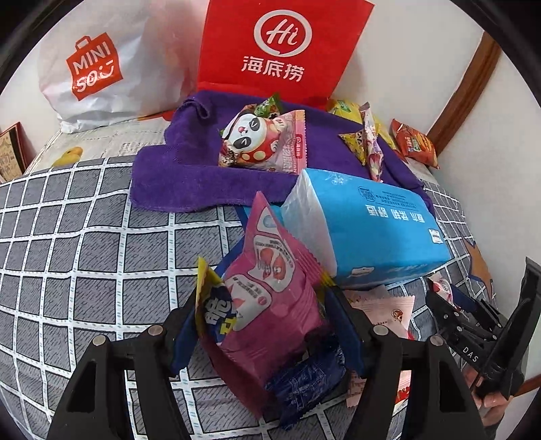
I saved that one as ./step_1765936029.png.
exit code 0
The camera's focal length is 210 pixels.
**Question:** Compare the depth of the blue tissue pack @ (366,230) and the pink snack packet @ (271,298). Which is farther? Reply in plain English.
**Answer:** I'd go with the blue tissue pack.

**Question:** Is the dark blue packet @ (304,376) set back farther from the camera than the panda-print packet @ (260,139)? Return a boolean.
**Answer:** false

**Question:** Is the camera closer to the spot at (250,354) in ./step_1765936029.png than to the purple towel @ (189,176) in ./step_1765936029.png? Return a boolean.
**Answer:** true

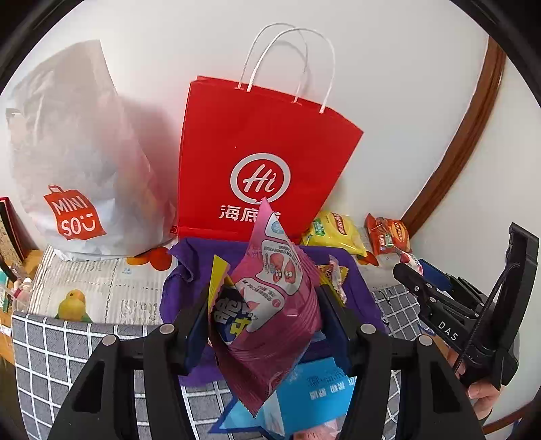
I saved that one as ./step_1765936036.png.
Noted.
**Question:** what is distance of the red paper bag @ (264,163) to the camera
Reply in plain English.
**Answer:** Approximately 260 mm.

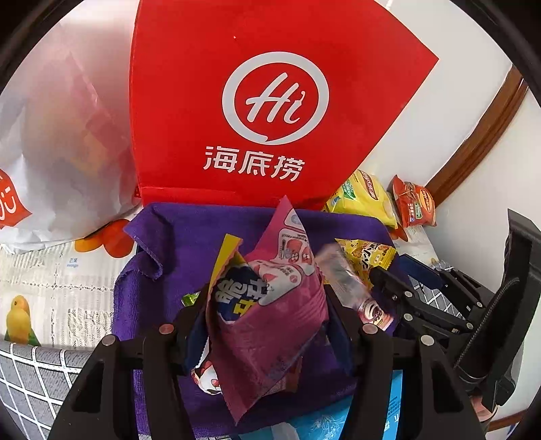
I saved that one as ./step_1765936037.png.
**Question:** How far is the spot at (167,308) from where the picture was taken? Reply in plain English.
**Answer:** 163 mm, roughly.

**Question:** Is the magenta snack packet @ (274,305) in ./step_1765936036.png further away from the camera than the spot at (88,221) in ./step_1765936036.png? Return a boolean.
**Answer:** false

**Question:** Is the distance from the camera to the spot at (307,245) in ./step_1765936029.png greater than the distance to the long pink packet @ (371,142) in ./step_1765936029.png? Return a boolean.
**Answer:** false

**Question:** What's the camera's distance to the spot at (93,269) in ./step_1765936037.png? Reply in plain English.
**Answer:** 157 mm from the camera.

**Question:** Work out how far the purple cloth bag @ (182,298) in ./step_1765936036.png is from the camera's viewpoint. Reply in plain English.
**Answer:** About 254 mm.

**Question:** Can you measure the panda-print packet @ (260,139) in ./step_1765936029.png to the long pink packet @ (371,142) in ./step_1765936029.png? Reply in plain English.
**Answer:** My estimate is 170 mm.

